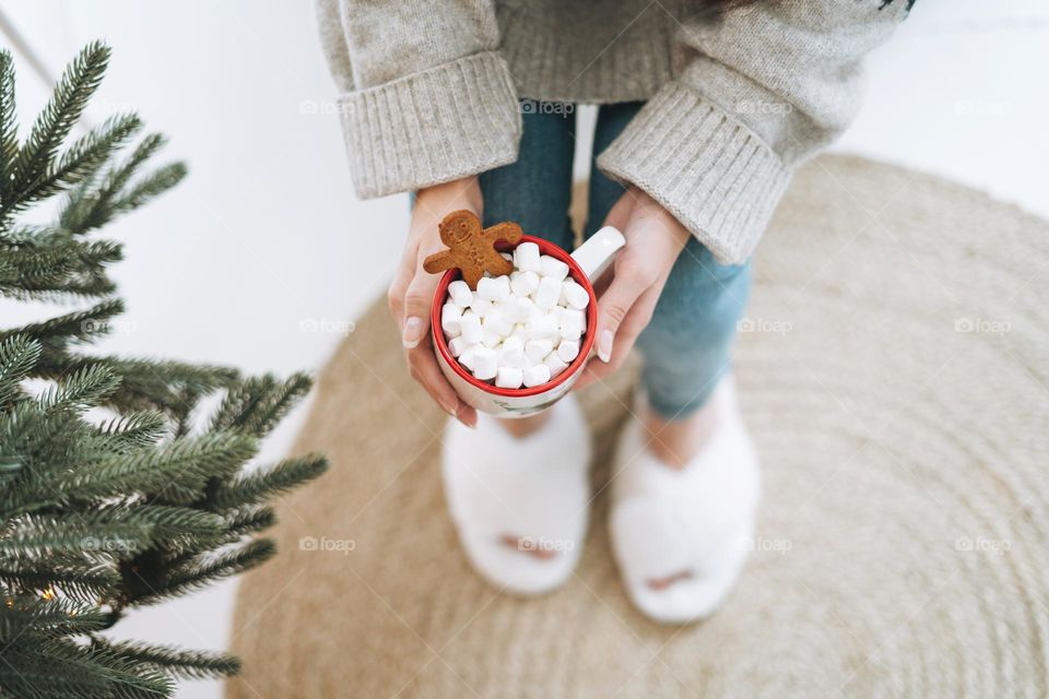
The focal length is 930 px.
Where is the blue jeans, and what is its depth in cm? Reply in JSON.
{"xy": [690, 281], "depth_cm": 66.5}
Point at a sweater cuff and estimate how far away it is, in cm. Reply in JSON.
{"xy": [700, 169], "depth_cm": 59.4}
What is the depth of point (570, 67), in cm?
67.1
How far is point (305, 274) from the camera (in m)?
0.996
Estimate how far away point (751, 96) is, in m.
0.594
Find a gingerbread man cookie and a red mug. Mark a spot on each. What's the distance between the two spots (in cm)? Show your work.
Gingerbread man cookie: at (472, 247), depth ≈ 51.7 cm
Red mug: at (560, 383), depth ≈ 51.2 cm
Difference in the image plane ≈ 9.0 cm
Depth difference = 51.7 - 51.2 = 0.5 cm
Total distance = √(difference in the image plane² + depth difference²) = √(9.0² + 0.5²) = 9.0 cm
